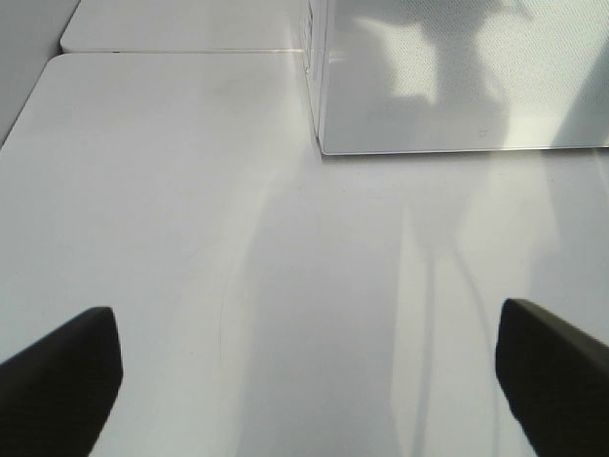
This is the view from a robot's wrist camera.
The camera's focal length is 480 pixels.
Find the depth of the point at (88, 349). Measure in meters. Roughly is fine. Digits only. 0.11
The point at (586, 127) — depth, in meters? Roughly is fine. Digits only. 0.53
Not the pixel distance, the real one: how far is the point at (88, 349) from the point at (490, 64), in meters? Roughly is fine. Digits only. 0.45
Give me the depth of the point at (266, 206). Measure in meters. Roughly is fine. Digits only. 0.49
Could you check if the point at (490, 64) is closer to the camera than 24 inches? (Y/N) Y
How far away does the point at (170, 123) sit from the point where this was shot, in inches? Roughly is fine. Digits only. 22
